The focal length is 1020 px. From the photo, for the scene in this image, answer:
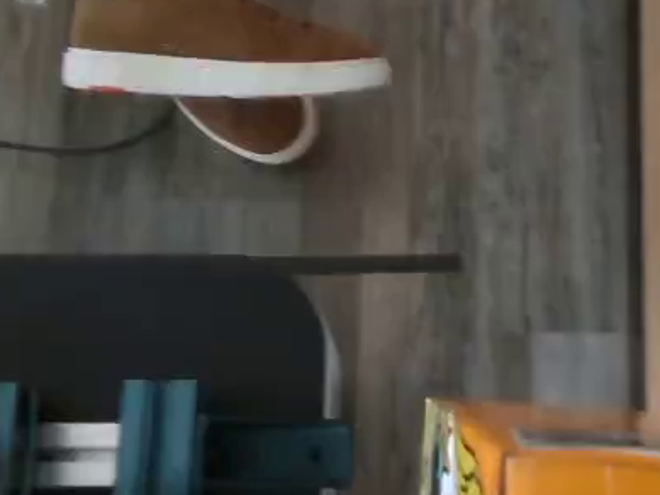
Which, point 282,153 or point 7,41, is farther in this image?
point 7,41

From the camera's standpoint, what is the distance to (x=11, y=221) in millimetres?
1094

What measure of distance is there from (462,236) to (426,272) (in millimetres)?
52

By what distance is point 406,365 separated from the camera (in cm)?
101.0

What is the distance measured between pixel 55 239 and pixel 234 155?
203mm

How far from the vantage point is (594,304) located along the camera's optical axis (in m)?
1.01

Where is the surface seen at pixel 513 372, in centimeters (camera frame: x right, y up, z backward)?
(18.1, -12.3, -99.8)

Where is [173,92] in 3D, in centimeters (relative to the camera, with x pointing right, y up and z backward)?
(-13.6, 13.5, -91.0)

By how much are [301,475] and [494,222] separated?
0.47m

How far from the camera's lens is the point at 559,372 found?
994mm

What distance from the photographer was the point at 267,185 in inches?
42.45

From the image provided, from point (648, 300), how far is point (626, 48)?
0.978 ft

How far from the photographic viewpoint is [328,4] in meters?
1.13

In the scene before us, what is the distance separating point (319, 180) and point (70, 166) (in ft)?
0.86

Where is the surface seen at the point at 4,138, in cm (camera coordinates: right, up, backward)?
(-34.2, 11.5, -112.1)

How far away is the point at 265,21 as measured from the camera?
3.008ft

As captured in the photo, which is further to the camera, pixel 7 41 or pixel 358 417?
pixel 7 41

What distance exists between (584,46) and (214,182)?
42.0 cm

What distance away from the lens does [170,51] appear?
90.2cm

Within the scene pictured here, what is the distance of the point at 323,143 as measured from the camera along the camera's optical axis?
3.559 feet

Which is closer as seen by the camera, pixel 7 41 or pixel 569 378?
pixel 569 378
